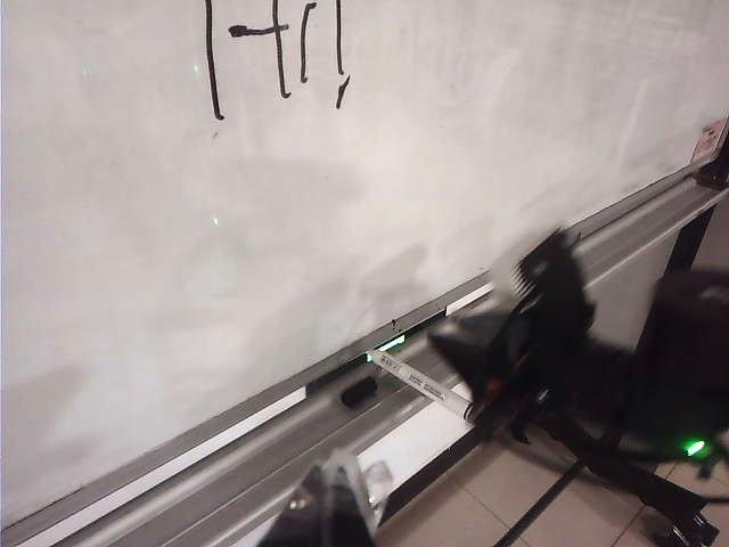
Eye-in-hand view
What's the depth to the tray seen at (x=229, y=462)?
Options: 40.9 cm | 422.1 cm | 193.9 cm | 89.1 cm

40.9 cm

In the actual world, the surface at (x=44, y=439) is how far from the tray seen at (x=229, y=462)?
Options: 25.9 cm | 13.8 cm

13.8 cm

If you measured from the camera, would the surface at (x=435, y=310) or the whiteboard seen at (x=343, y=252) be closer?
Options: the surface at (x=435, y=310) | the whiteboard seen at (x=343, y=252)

the whiteboard seen at (x=343, y=252)

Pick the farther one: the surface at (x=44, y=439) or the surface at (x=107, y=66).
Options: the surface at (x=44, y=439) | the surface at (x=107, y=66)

the surface at (x=44, y=439)

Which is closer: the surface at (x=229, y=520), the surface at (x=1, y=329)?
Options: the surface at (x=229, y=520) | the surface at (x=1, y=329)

the surface at (x=1, y=329)

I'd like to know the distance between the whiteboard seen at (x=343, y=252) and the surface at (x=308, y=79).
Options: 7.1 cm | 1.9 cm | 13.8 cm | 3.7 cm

13.8 cm

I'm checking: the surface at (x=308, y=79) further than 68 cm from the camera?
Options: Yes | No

No

